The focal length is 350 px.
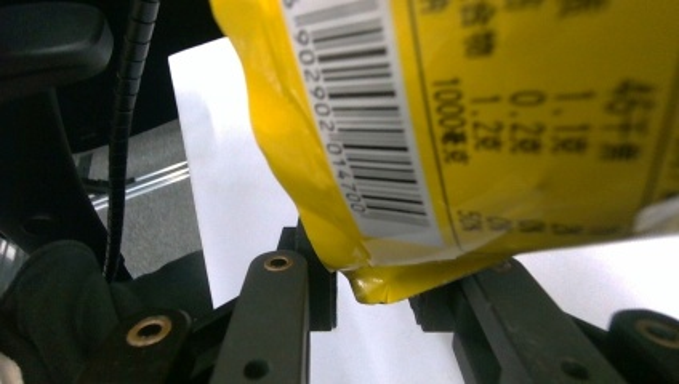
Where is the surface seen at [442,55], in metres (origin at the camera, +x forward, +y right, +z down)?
(0.046, 0.014, -0.018)

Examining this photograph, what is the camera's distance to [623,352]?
0.186ft

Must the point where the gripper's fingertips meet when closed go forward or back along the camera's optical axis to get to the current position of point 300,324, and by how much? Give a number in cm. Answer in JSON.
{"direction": "back", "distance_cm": 5.3}

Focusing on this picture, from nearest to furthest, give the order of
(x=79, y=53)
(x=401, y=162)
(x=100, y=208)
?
(x=401, y=162) → (x=79, y=53) → (x=100, y=208)

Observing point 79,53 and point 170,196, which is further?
point 170,196

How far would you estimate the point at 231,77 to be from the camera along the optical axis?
0.306 metres

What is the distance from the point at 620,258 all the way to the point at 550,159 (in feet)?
0.518

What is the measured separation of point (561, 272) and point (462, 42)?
15.7 cm

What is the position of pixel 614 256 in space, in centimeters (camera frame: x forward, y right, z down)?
(16.3, 13.0, 3.0)

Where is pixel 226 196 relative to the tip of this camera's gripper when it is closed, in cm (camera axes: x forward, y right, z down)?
(10.9, -8.0, -0.6)

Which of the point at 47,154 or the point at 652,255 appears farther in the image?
the point at 47,154

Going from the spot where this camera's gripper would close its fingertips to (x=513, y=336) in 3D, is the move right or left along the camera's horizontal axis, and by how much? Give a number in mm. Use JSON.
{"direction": "right", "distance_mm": 19}

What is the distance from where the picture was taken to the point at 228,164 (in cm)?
23.9

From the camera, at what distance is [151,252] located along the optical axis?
1.008 metres

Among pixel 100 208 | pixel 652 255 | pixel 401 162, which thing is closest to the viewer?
pixel 401 162

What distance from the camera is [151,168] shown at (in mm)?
1219

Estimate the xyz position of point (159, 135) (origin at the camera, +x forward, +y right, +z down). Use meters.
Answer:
(1.326, -0.685, -0.221)

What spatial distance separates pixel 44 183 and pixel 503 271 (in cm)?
32.6

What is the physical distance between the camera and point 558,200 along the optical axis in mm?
50

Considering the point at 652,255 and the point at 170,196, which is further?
the point at 170,196

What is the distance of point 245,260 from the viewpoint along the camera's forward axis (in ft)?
0.624

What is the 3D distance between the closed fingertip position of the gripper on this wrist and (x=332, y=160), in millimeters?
63

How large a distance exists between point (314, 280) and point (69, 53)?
0.706 feet

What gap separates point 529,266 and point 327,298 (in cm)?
12.7

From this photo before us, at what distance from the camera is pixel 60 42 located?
0.200 meters

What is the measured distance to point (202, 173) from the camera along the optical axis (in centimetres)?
23.7

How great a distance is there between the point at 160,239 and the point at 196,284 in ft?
2.973
